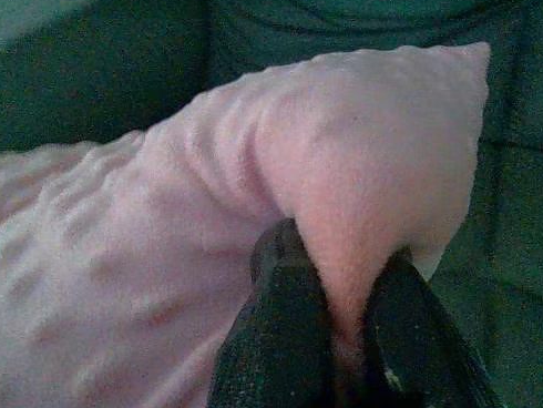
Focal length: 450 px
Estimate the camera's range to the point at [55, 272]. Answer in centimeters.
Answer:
11.0 cm
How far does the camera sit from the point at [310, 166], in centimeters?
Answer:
8.4 cm
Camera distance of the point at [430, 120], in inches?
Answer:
3.9 in
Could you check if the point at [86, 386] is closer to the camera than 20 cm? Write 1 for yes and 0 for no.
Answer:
1
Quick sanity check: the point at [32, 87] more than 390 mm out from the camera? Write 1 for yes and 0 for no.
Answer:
1
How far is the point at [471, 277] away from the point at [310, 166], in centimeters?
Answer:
43.3 cm
